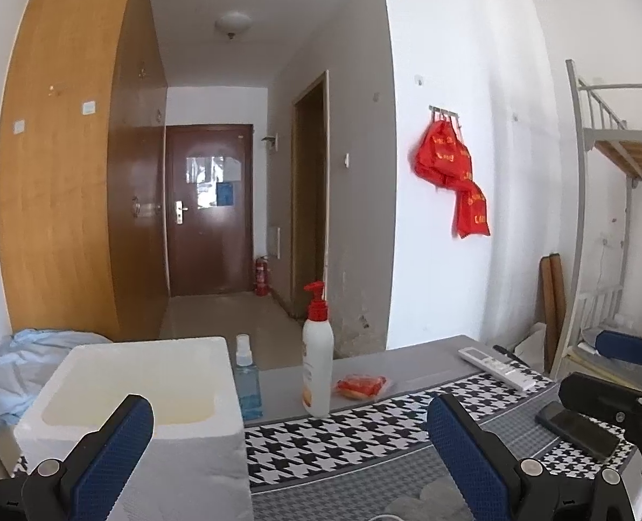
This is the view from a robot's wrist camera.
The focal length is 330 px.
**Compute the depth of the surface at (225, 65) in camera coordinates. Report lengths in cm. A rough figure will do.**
288 cm

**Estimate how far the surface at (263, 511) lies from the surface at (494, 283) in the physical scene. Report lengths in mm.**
1924 mm

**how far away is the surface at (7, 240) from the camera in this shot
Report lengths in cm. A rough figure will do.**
95 cm

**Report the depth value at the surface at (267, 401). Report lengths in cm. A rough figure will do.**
48 cm

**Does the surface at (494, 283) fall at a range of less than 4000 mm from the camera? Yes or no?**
Yes

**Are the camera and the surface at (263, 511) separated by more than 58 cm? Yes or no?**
No

